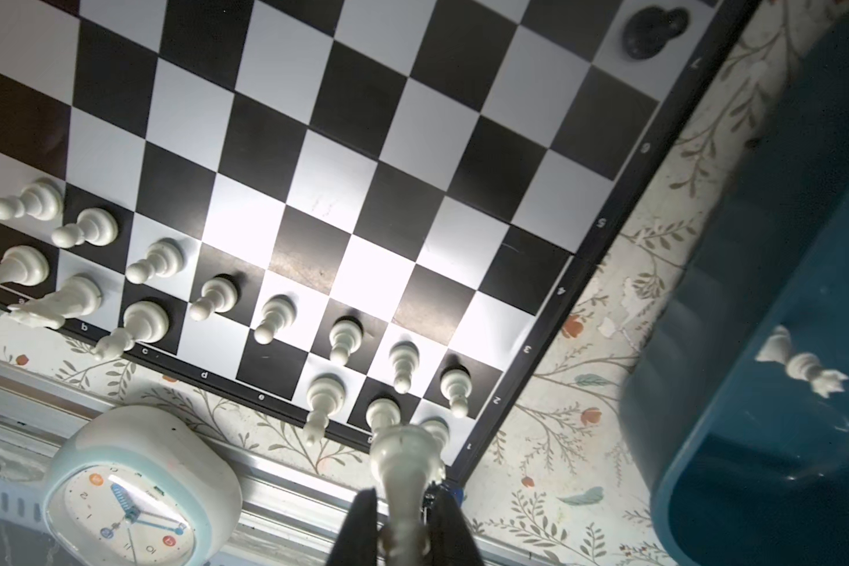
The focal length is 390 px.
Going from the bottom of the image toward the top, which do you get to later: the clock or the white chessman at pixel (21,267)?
the white chessman
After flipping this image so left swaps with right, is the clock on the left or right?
right
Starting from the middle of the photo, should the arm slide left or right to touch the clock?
left
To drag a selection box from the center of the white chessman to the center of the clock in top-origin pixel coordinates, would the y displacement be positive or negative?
positive
